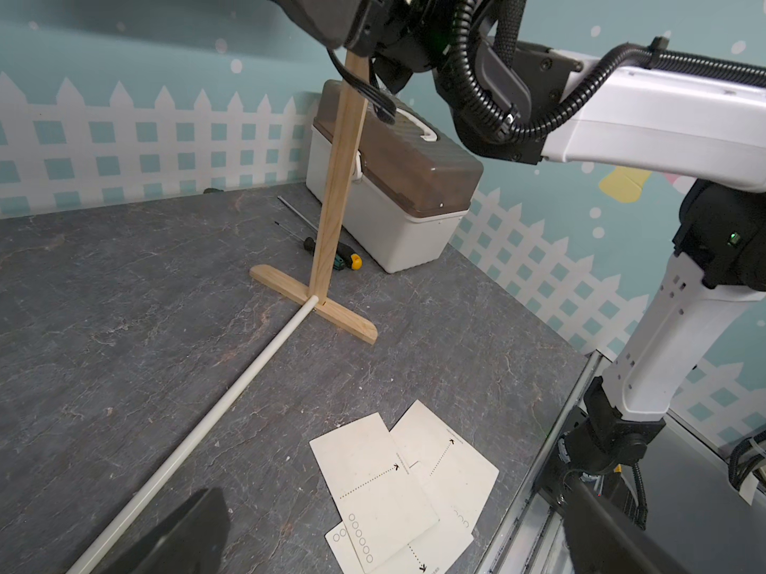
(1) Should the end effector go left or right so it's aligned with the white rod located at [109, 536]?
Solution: left
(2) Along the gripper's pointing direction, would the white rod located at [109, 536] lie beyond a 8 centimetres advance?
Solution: Yes.
